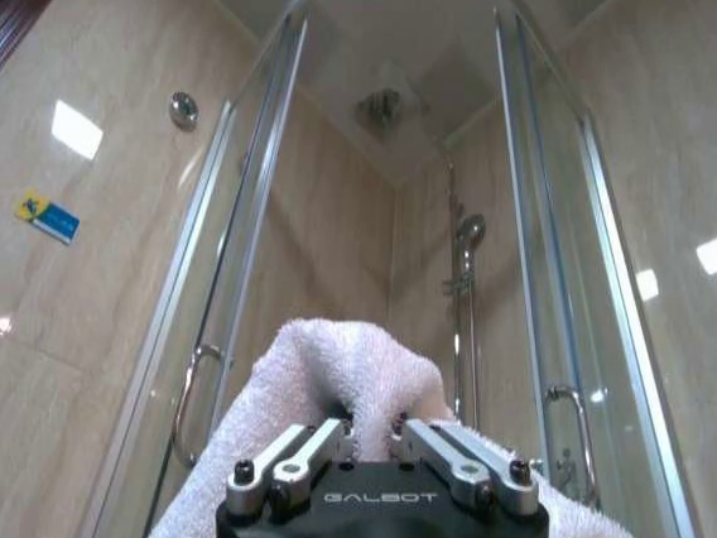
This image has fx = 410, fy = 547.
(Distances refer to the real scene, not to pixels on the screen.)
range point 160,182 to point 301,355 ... 1.2 m
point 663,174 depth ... 1.1 m
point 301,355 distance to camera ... 0.2 m
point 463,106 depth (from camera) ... 1.7 m
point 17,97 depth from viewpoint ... 1.0 m
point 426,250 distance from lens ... 1.7 m
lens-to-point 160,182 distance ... 1.2 m
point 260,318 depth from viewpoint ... 1.3 m
